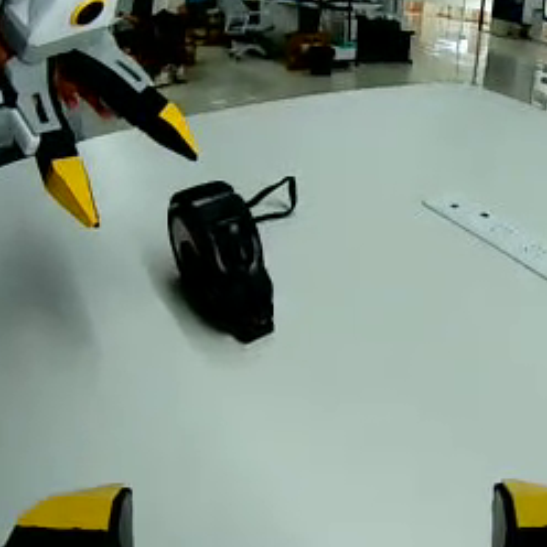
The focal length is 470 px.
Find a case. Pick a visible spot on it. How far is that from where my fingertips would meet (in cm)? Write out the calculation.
Where the fingertips would meet: pixel (331, 480), depth: about 12.5 cm
Case: pixel (219, 254), depth: about 28.9 cm
Ahead = object depth - fingertip depth = 28.9 - 12.5 = 16.4 cm
Right of the fingertips: about -6.6 cm
Down from the fingertips: about -7.0 cm
Total distance = sqrt(ahead^2 + right^2 + down^2) = sqrt(16.4^2 + (-6.6)^2 + (-7.0)^2) = 19.0 cm
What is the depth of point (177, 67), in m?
3.88
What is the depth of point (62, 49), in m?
0.27
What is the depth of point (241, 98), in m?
3.42
